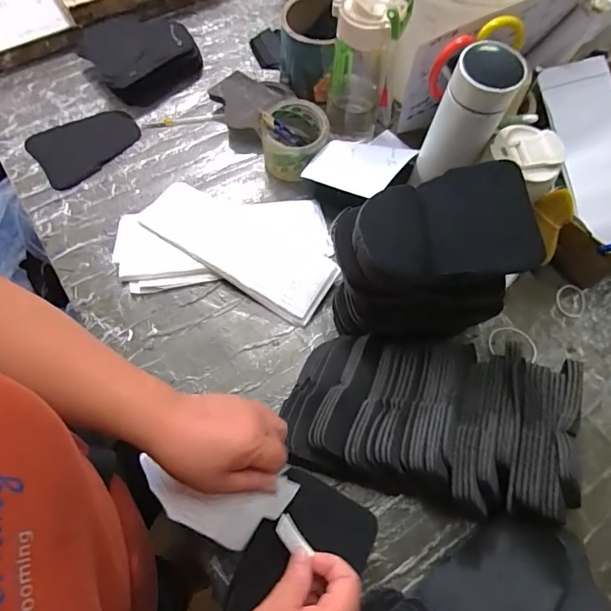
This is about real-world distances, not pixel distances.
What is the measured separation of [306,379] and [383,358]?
0.089 meters

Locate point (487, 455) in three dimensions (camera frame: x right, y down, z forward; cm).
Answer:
(17.0, 14.0, 40.9)

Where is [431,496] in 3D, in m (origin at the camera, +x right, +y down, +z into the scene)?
(0.131, 0.200, 0.460)

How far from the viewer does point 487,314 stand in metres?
0.459

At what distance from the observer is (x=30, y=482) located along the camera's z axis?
0.721ft

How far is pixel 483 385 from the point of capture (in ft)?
1.512

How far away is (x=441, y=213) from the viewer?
0.382 m

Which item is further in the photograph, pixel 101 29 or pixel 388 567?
pixel 101 29

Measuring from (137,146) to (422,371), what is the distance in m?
0.508

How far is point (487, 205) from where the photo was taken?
375mm

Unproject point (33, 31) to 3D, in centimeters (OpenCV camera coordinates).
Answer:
(-42.6, -42.9, 68.8)

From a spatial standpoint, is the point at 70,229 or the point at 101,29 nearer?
the point at 70,229

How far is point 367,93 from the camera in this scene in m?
0.595

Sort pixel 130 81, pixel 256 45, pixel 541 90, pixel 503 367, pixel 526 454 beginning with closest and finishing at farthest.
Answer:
pixel 526 454
pixel 503 367
pixel 541 90
pixel 130 81
pixel 256 45

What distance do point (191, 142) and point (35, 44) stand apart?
0.964ft

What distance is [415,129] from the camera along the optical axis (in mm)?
674

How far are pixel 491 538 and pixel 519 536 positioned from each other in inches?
1.06

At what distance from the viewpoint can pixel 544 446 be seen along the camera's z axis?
1.391 ft

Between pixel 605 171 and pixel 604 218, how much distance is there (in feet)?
0.187

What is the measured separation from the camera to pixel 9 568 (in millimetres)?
198

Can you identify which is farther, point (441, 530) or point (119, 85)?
point (119, 85)

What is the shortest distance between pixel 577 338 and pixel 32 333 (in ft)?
1.943

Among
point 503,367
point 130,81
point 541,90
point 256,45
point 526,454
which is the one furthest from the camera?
point 256,45
